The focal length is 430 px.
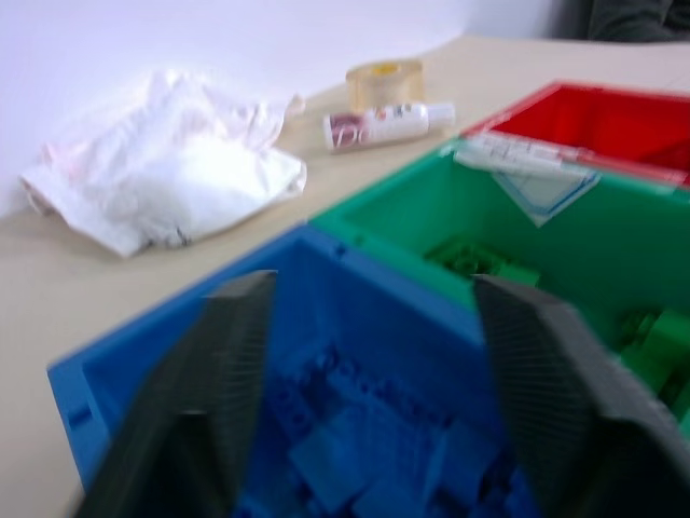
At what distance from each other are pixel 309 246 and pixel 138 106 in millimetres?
411

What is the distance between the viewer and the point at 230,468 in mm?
67

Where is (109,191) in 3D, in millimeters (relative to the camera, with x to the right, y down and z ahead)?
(-222, -66, 400)

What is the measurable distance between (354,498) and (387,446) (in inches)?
0.94

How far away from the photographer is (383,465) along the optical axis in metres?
0.17

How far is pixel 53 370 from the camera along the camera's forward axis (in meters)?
0.15

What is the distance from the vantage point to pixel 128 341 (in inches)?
6.14

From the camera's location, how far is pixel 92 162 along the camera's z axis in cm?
42.1

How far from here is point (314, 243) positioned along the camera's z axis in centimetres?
19.4

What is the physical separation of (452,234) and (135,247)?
0.883 feet

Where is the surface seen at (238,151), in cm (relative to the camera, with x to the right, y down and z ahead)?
(-9.3, -9.6, 37.5)

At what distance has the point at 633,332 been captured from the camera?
0.696ft

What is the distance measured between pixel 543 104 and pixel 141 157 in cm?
36.6

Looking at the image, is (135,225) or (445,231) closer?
(445,231)

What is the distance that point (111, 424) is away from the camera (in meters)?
0.13

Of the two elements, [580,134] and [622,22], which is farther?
[622,22]

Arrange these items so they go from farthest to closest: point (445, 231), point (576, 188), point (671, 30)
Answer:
point (671, 30) > point (445, 231) > point (576, 188)

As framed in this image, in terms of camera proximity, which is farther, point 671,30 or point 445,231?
point 671,30

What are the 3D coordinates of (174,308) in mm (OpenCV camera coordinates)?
(-65, 18, 162)

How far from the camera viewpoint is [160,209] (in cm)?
37.8

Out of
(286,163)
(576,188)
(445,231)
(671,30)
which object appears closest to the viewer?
(576,188)

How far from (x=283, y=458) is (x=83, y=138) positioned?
0.45 metres

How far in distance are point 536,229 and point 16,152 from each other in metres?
0.51
